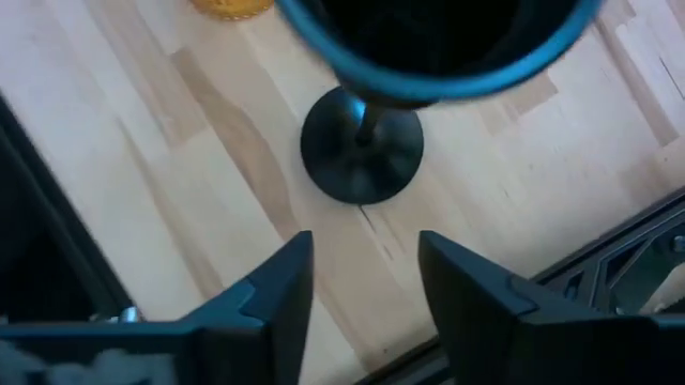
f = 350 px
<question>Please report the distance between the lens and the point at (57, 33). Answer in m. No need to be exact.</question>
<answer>0.20 m</answer>
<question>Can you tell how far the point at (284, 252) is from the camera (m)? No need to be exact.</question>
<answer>0.09 m</answer>
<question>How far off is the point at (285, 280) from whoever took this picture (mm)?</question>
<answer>73 mm</answer>
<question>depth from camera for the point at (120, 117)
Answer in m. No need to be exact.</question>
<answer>0.20 m</answer>
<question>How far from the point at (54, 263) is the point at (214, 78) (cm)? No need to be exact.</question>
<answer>14 cm</answer>
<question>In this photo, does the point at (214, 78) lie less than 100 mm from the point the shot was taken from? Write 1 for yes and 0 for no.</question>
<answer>0</answer>
